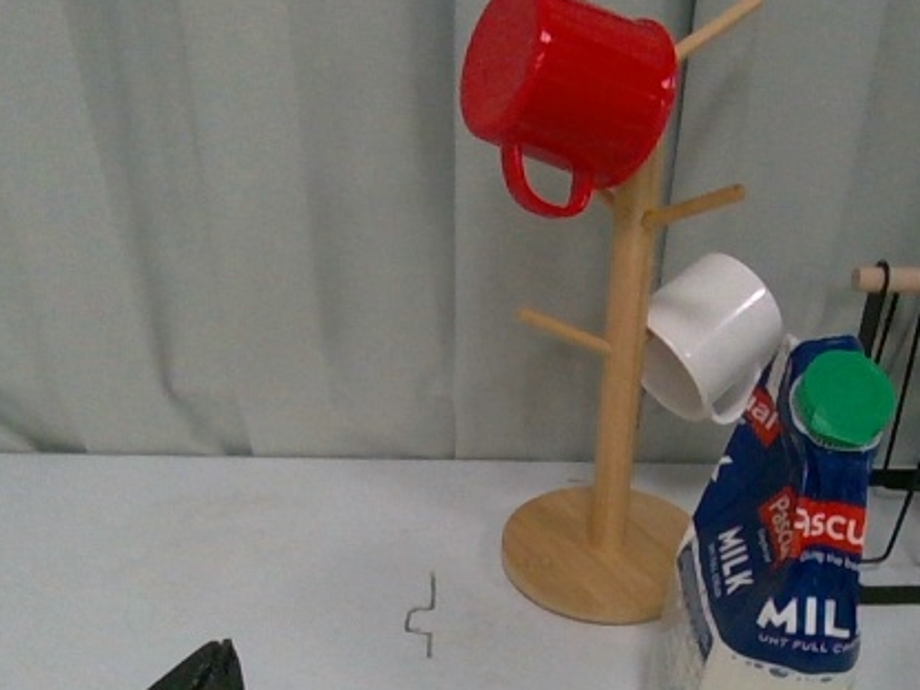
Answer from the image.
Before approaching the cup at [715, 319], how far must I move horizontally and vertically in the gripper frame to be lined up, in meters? 0.100 m right, 0.095 m down
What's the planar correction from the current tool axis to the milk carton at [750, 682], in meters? 0.077 m right, 0.153 m down
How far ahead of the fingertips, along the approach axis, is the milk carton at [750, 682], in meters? 0.154 m
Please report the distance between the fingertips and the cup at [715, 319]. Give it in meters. 0.383 m
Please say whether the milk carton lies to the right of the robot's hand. yes
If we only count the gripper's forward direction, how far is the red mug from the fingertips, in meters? 0.292 m
